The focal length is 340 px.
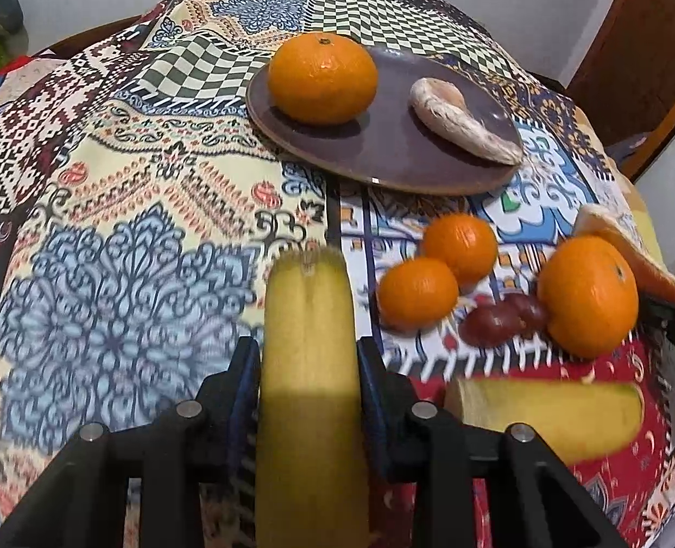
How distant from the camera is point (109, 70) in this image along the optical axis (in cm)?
18.8

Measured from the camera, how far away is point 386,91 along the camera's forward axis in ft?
0.726

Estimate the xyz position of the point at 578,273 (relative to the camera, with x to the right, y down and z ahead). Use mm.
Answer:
(112, 1, 125)

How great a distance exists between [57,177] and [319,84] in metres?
0.150

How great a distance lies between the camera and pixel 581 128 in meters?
0.299

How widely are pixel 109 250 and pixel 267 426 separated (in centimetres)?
10.2

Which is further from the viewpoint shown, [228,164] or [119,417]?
[228,164]

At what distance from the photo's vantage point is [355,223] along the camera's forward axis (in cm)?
16.4

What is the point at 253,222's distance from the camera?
14.6cm

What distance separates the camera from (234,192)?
151 millimetres

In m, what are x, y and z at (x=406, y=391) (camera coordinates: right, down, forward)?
(0.020, 0.034, 0.090)

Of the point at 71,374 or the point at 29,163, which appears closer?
the point at 71,374

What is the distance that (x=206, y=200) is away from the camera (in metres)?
0.148

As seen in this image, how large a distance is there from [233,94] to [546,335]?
239mm

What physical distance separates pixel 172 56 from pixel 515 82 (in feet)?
1.078

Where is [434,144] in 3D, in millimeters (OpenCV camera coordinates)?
(64, -82, 198)

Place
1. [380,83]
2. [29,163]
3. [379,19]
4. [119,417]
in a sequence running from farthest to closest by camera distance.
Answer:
[379,19] → [380,83] → [29,163] → [119,417]

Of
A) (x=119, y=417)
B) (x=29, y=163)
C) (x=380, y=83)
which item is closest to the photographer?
(x=119, y=417)

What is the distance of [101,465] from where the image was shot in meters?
0.050

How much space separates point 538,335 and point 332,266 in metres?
0.114

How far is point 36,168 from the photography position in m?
0.147

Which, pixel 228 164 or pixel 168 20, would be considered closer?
pixel 228 164

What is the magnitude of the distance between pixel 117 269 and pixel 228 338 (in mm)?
58
